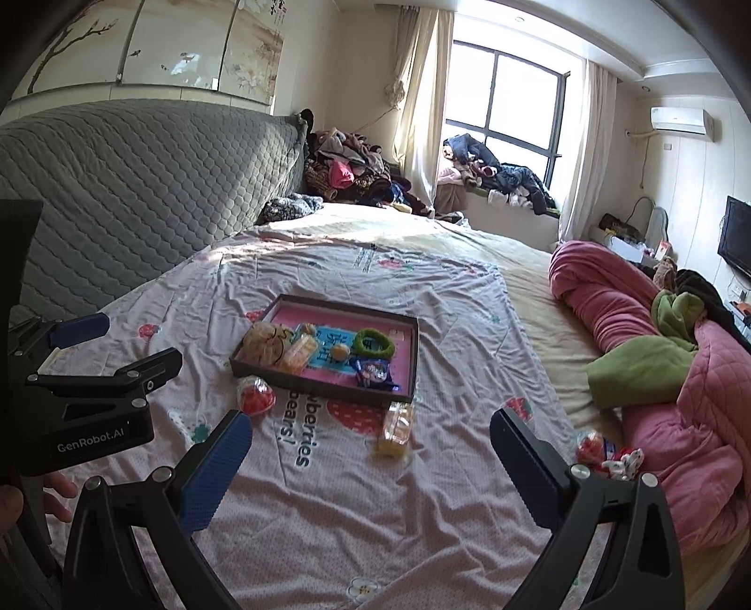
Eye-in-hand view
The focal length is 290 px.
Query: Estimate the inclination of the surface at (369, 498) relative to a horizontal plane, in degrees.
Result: 0
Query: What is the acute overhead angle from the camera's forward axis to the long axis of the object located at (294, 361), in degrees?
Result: 16
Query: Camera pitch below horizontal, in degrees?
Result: 29
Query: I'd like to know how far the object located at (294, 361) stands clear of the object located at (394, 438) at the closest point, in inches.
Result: 6.0
